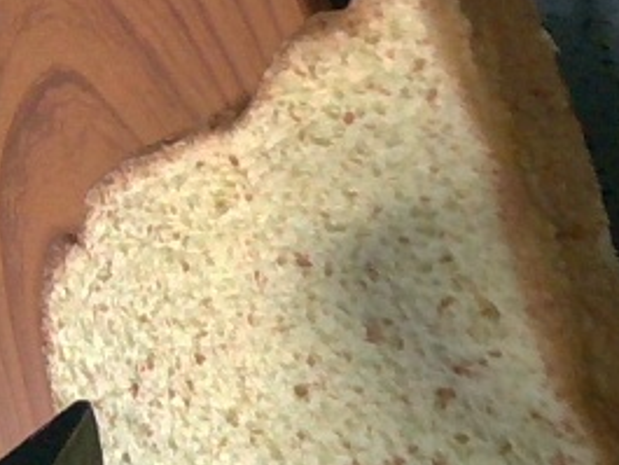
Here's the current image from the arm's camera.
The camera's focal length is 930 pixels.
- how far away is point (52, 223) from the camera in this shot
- That's 22.5 cm.
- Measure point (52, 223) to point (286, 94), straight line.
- Roughly 11.6 cm.
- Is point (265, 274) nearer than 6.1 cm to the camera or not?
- No
